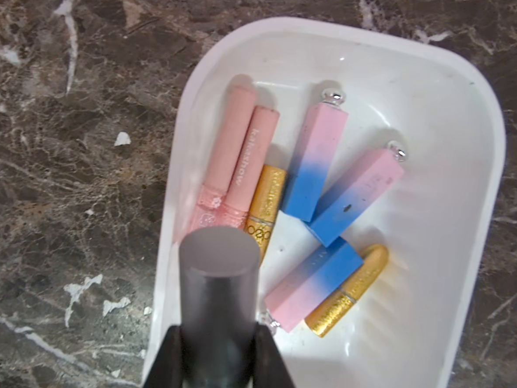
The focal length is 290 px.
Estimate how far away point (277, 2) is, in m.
0.192
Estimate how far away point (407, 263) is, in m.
0.192
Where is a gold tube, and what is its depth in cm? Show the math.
Pixel: (336, 305)
Edges: (313, 331), (385, 247)
Apparent size = √((385 − 313)² + (331 − 247)²) = 111 px
Real size ≈ 7.4 cm
Depth = focal length × real size ÷ apparent size = 290 × 7.4 ÷ 111 = 19.3 cm
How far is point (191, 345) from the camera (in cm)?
8.1
